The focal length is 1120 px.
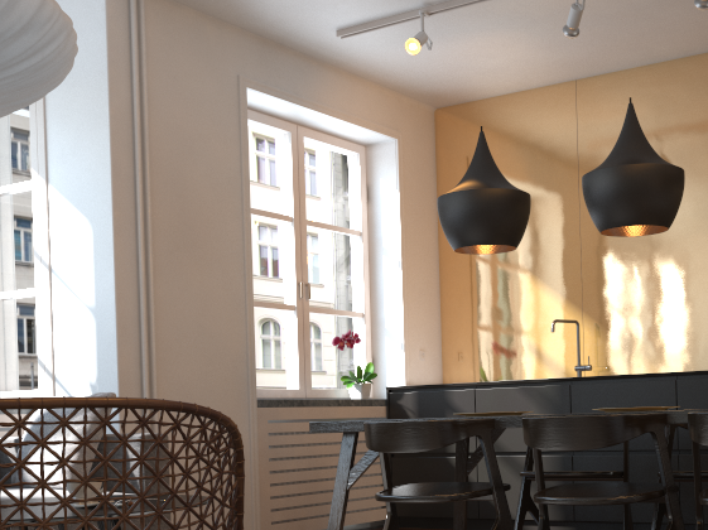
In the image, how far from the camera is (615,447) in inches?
237

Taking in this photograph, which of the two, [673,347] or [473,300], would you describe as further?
[473,300]

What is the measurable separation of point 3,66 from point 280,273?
49.9 meters

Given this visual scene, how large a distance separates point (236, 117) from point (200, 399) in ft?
5.04

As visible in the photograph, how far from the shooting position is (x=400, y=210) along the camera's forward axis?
734 centimetres

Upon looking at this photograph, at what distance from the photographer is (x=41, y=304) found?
566cm

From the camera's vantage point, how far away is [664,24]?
245 inches

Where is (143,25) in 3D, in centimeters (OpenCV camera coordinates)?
(-100, -113, 567)

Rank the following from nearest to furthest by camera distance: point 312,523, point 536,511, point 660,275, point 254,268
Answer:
point 536,511 < point 312,523 < point 660,275 < point 254,268

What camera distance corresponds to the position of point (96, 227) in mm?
5463

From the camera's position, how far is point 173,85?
230 inches

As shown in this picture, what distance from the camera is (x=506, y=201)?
477cm

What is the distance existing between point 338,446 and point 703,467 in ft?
6.94

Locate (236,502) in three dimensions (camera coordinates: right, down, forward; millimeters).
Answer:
(-185, 371, 1737)

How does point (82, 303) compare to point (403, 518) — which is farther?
point (403, 518)

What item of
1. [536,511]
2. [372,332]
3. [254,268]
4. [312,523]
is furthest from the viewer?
[254,268]

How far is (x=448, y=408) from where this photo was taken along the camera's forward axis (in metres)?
6.69

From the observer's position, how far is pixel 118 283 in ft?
17.6

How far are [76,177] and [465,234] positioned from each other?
1972 mm

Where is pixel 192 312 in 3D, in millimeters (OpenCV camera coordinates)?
(-812, 244, 5739)

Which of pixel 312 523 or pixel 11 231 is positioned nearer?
pixel 312 523

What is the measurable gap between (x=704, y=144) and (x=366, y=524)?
10.2ft

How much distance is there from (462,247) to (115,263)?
1.63 meters
